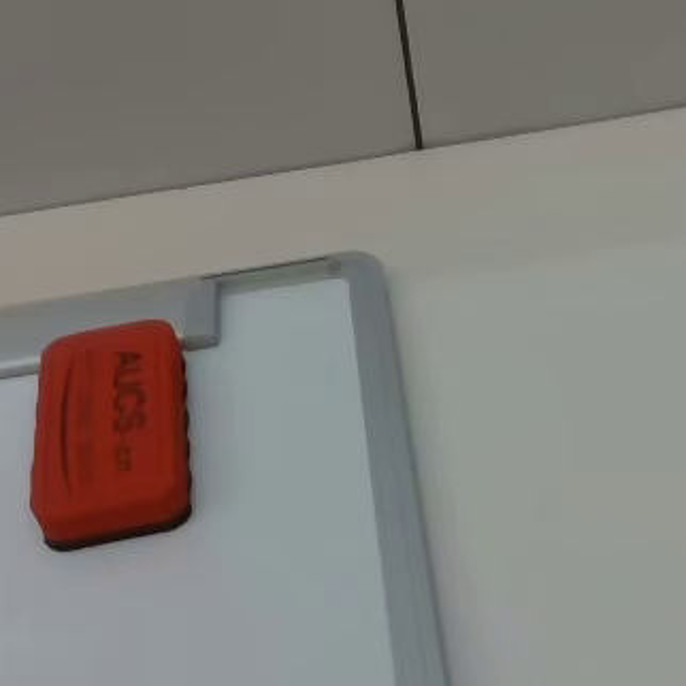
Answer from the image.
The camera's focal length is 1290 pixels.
What's the actual width across the eraser, in cm? Just the number. -> 5.9
